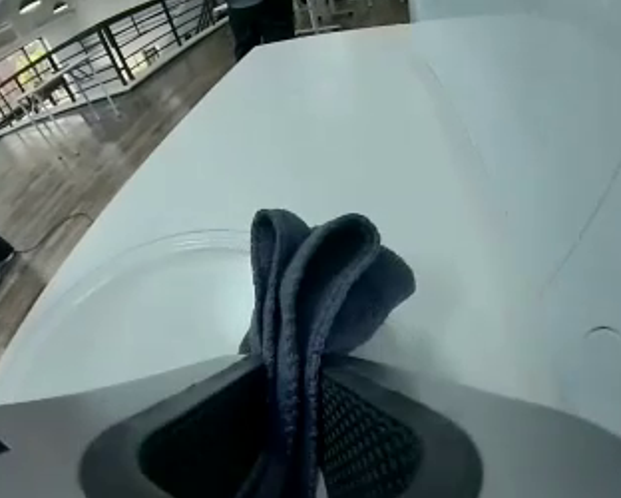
Prompt: At what distance from the camera does pixel x=476, y=224 appear, in centimetres? Number only.
Response: 17.5

Prompt: Which is the more distant of pixel x=271, y=162 and pixel x=269, y=50?
Response: pixel x=269, y=50

Prompt: what is distance of pixel x=44, y=114 to the camera
Measure in centimetres. Number only.
Response: 329.4

Prompt: Estimate how far from the lens pixel x=287, y=148 is. Measure in centimetres. Number only.
Response: 26.9

Prompt: please estimate depth for pixel x=200, y=54
Measure in centimetres. Number only.
Response: 366.6

Prompt: Checking: how far is pixel x=200, y=54 from pixel x=476, y=224, in centimetres? Number only.
Response: 480.4

